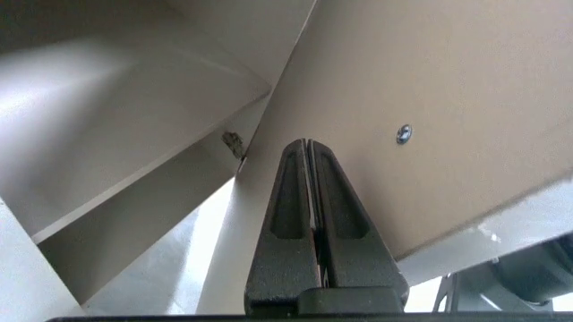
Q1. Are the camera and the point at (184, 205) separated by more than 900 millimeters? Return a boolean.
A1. false

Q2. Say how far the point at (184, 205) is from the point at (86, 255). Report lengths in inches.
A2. 7 inches

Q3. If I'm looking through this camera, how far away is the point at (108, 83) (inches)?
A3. 14 inches

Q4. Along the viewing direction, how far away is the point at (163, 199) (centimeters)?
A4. 59 centimeters

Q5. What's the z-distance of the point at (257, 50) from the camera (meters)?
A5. 0.46 meters

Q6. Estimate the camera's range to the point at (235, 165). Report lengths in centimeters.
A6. 64 centimeters

